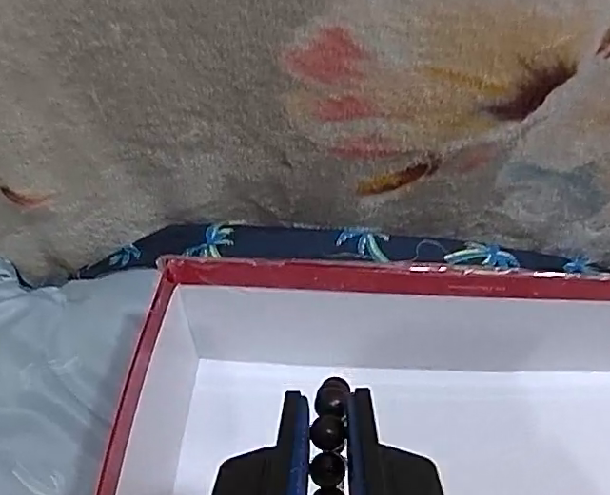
Judging from the image, how far is the surface at (377, 333) from the surface at (395, 372), in cm? A rough figure will do.

4

how far between the surface at (493, 116) and the surface at (264, 342)
Report lengths in cm. A rough figure will do.

19

What is the distance between the camera and the surface at (339, 476), in cm? A rough figure will do.

12

The surface at (380, 282) to the surface at (339, 476), how far, in cm? A rough figure will do.

18

Depth estimate for the surface at (395, 372), please. Report lengths in cm. A rough figure will do.

35

Does the camera see the surface at (99, 300) at a greater distance than the surface at (380, 282)? Answer yes or no.

yes

How much distance separates the camera from the surface at (377, 333), in cm? A rough figure will do.

33

depth of the surface at (493, 116)
Report lengths in cm. A rough figure will do.

33

